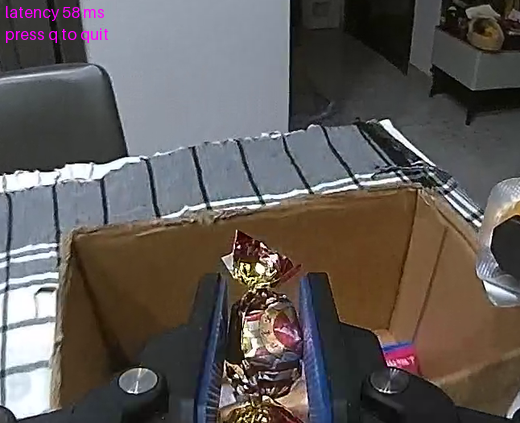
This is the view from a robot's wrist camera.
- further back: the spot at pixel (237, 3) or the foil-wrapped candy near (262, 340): the spot at pixel (237, 3)
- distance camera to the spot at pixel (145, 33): 128.2 cm
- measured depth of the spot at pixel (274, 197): 57.1 cm
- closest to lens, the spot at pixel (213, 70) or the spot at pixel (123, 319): the spot at pixel (123, 319)
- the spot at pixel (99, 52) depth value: 127.9 cm
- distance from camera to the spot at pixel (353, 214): 31.7 cm
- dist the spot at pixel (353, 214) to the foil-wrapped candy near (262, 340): 21.4 cm
